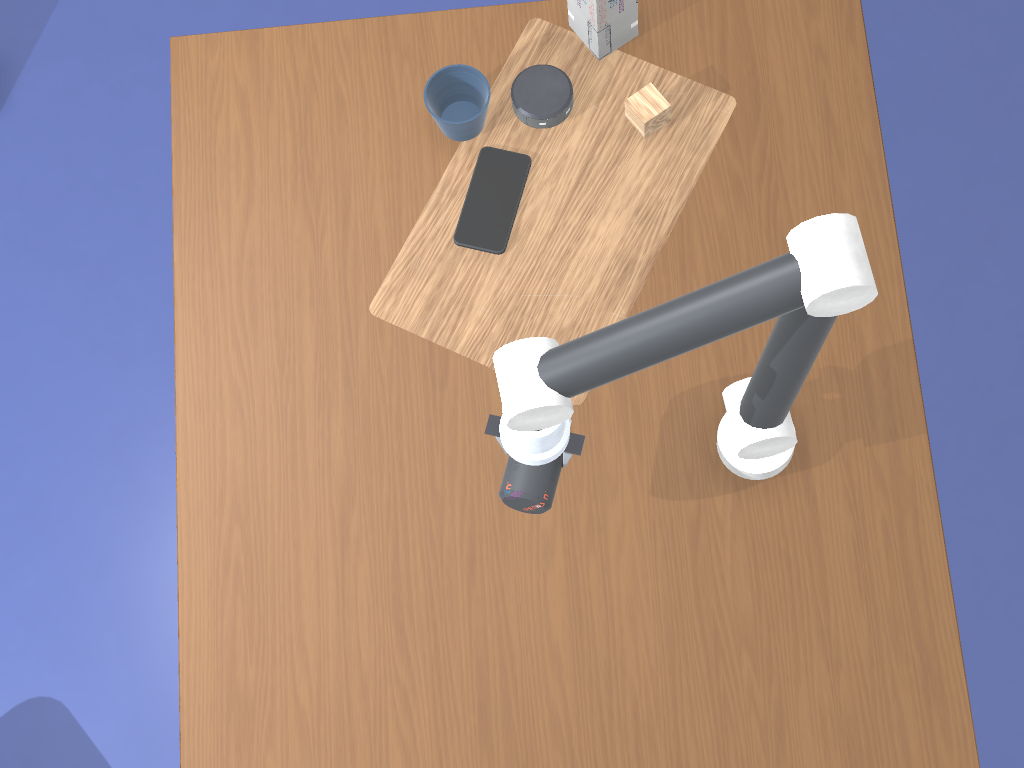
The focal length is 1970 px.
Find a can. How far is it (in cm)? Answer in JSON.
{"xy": [542, 96], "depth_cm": 268.3}
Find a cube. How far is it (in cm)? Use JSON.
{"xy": [647, 110], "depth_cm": 265.5}
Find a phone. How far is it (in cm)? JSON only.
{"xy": [492, 200], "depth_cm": 266.3}
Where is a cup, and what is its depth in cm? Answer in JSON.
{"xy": [458, 100], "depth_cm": 272.2}
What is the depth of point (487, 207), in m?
2.660
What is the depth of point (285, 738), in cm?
243.7
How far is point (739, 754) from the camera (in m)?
2.394
